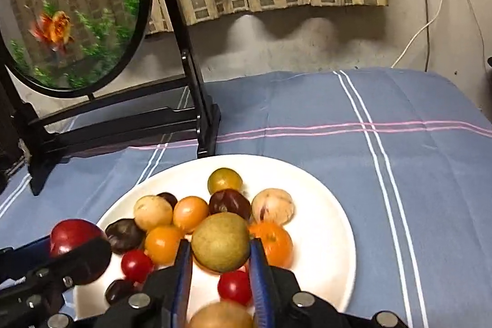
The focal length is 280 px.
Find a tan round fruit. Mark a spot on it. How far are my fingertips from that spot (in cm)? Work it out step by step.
Where the fingertips would meet: at (224, 253), depth ≈ 12.9 cm
Tan round fruit: at (220, 243), depth ≈ 11.0 cm
Forward = object depth - fingertip depth = 11.0 - 12.9 = -1.9 cm
Right of the fingertips ≈ -0.2 cm
Down from the fingertips ≈ -1.0 cm
Straight-line distance = sqrt(forward^2 + right^2 + down^2) = sqrt((-1.9)^2 + (-0.2)^2 + (-1.0)^2) = 2.2 cm
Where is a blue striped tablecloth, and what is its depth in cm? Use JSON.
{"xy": [430, 176], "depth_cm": 23.9}
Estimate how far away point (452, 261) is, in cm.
17.0
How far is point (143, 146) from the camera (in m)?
0.445
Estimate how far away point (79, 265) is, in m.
0.121
